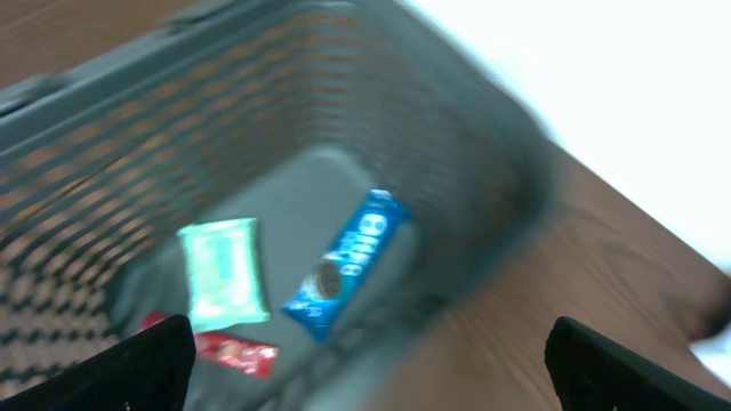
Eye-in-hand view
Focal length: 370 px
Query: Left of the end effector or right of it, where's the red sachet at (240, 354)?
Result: left
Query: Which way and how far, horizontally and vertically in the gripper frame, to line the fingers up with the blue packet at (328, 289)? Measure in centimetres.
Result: left by 4.8 cm; down by 21.2 cm
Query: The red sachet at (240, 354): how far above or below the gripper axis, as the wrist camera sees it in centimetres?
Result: down by 26.3 cm
